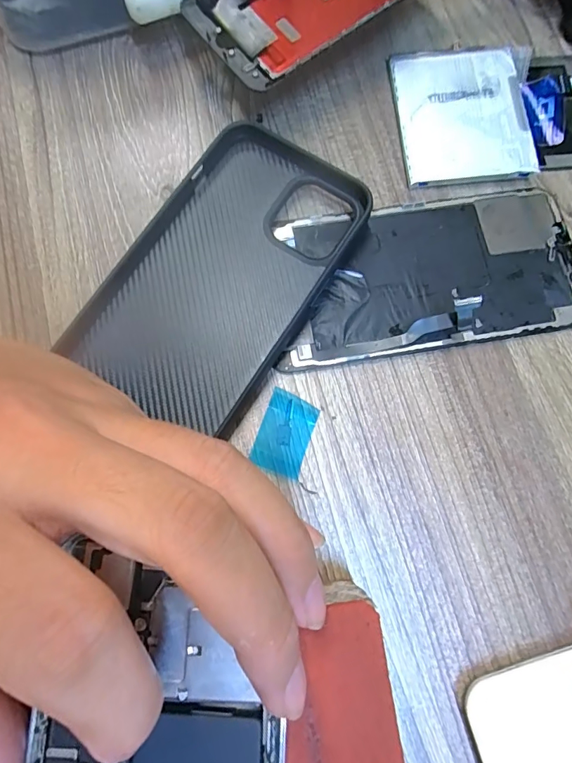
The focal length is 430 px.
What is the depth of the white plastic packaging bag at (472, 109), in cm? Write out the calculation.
Opposite edges: (389, 73), (530, 60)
Actual size ≈ 7.3 cm
Size in pixels = √((530 - 389)² + (73 - 60)²) = 142 px
Distance = focal length × actual size / size in pixels = 430 × 7.3 / 142 = 22.1 cm
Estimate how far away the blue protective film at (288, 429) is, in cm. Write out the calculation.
Opposite edges: (298, 397), (270, 473)
Actual size ≈ 3.6 cm
Size in pixels = √((298 - 270)² + (473 - 397)²) = 81 px
Distance = focal length × actual size / size in pixels = 430 × 3.6 / 81 = 19.1 cm
